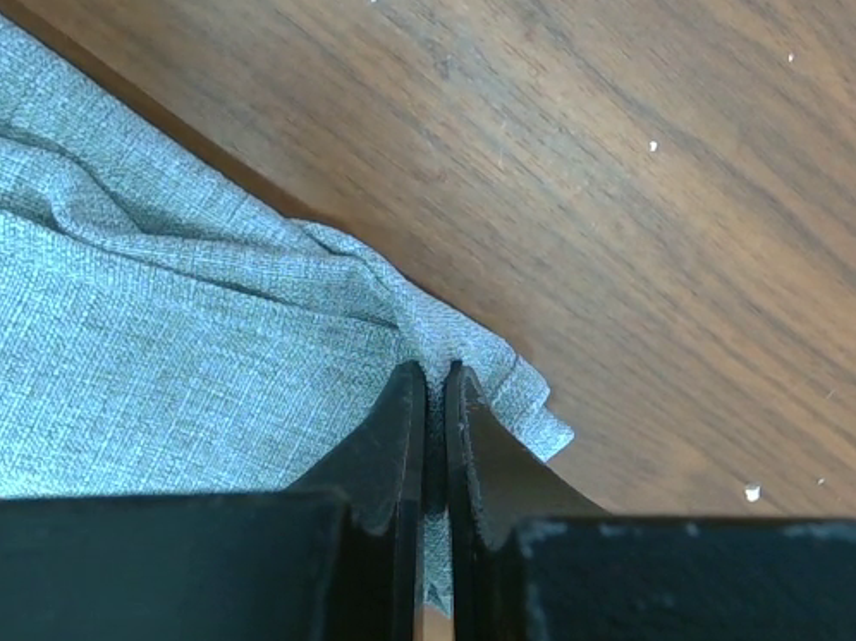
(1) How far off is the cloth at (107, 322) from the hand's fingertips?
Options: 16 millimetres | 33 millimetres | 69 millimetres | 8 millimetres
Solution: 69 millimetres
